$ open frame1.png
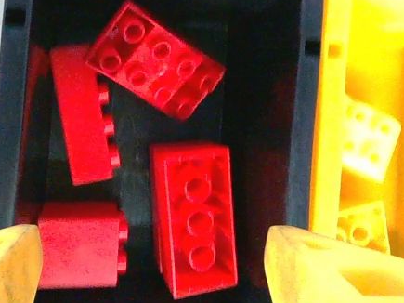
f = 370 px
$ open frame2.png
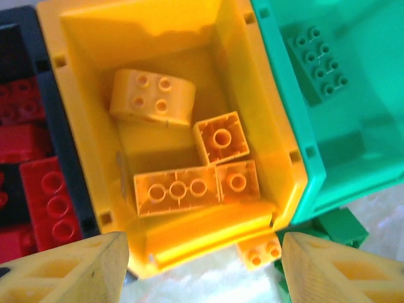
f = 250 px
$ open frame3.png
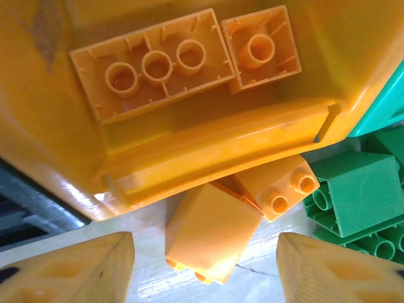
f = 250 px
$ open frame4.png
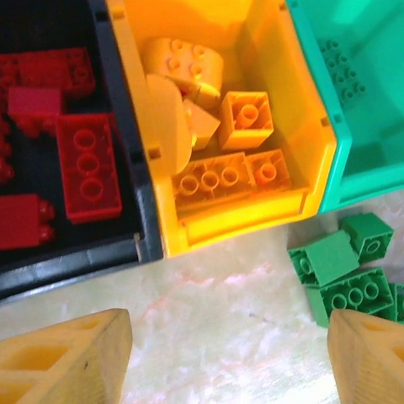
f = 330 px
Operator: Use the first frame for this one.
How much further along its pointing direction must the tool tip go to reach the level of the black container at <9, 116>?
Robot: ~3.8 centimetres
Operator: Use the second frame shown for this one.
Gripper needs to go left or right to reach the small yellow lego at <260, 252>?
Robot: right
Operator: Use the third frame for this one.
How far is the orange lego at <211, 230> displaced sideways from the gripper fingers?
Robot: right by 0.3 centimetres
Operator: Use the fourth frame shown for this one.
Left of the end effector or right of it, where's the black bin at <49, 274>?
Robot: left
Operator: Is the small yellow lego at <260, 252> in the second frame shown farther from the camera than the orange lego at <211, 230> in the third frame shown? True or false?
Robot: true
